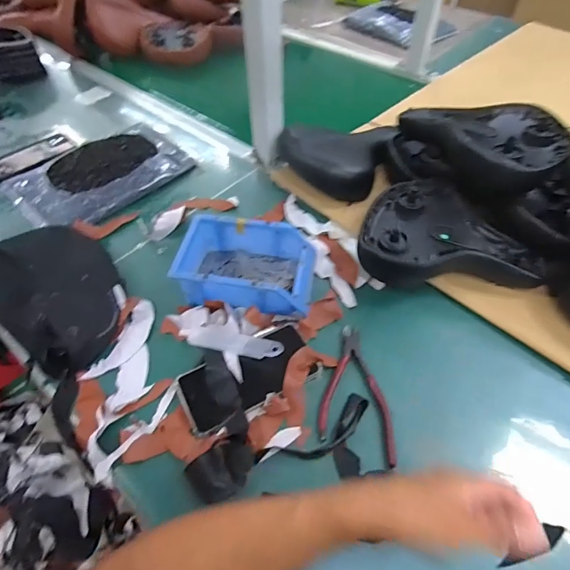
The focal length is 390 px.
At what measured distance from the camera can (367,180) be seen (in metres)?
0.649

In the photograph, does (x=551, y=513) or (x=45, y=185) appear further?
(x=45, y=185)

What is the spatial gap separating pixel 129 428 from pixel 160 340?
4.71 inches

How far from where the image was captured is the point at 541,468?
439 millimetres

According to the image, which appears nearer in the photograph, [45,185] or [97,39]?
[45,185]

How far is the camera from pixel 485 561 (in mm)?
366

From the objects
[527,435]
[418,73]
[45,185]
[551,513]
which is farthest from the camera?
[418,73]

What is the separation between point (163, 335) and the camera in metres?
0.518

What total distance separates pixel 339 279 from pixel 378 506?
331 mm

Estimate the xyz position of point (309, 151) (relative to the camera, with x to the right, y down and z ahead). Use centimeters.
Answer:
(4.1, -22.1, 64.3)

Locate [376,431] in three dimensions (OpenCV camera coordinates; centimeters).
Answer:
(10.3, 16.6, 43.7)

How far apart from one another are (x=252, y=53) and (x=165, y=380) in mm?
498

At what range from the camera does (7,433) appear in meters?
1.104

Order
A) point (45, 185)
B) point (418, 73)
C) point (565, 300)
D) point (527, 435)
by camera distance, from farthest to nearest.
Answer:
1. point (418, 73)
2. point (45, 185)
3. point (565, 300)
4. point (527, 435)

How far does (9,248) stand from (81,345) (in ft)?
0.691

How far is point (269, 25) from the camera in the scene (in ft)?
1.864

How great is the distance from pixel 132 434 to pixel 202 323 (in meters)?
0.155

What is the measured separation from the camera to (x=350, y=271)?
1.865 feet

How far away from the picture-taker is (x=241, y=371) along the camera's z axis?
462 millimetres

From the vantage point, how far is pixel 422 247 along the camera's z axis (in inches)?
20.66

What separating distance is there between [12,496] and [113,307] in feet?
2.129

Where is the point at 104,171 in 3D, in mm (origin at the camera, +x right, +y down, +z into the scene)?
(-331, -209, 711)

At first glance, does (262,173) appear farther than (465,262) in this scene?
Yes
